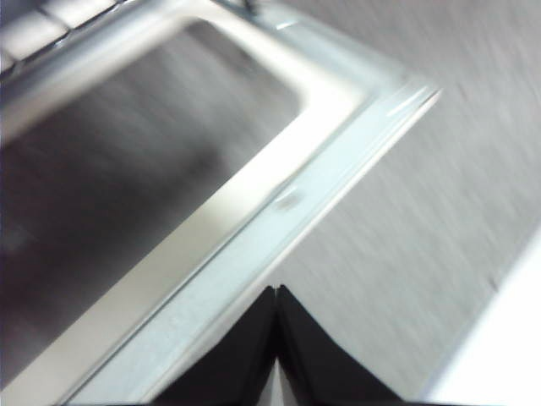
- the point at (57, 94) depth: 23.2 cm.
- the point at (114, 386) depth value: 21.1 cm.
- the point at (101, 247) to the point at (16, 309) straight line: 5.2 cm.
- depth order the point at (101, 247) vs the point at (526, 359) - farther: The point at (526, 359).
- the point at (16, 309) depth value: 20.6 cm.
